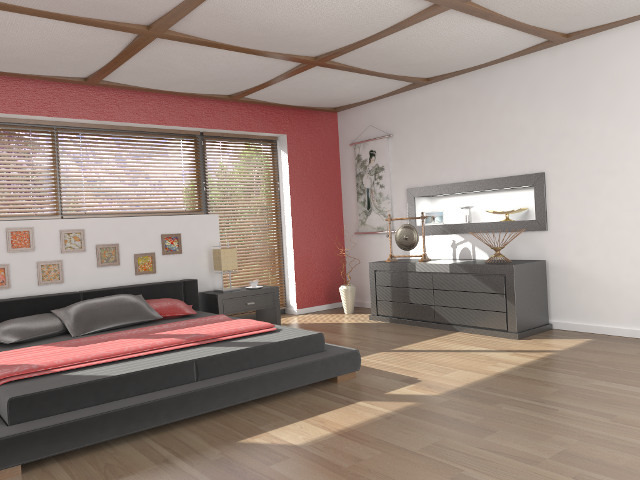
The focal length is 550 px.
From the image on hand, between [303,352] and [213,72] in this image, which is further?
[213,72]

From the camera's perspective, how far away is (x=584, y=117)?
4547 millimetres

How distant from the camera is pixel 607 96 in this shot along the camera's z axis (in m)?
4.39

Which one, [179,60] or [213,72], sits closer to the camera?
[179,60]

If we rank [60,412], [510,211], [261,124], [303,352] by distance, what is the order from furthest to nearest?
[261,124]
[510,211]
[303,352]
[60,412]

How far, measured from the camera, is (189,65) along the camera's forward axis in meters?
4.38

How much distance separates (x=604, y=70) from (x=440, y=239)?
2.16m

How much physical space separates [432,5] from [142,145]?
3225 millimetres

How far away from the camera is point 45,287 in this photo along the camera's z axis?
4.70m

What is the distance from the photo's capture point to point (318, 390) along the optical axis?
341cm

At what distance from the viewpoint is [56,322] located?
412 cm

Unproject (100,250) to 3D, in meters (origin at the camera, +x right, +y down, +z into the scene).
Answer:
(-1.98, 0.09, 4.99)

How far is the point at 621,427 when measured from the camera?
2.56m

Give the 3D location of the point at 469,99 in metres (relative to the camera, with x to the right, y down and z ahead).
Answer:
(1.45, -1.37, 5.40)

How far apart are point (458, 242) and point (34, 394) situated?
4.13 metres

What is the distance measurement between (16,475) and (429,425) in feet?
6.16

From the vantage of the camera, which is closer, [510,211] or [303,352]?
[303,352]

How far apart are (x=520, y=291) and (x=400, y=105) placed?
2.56 meters

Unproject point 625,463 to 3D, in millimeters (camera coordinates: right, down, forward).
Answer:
(1208, 882, 2188)

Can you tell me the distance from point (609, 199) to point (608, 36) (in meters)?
1.28

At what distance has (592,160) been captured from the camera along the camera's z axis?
14.8 feet

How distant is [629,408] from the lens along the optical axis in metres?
2.79

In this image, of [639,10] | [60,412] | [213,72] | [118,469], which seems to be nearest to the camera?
[118,469]
